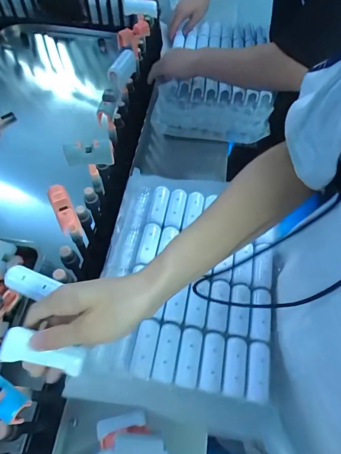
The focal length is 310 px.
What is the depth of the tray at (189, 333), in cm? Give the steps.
Opposite edges: (223, 183), (166, 417)
Physical size ≈ 37.7 cm
Size in the image = √((223 - 166)² + (417 - 183)²) = 241 px
Distance = focal length · physical size / size in the image = 310 · 37.7 / 241 = 48.5 cm
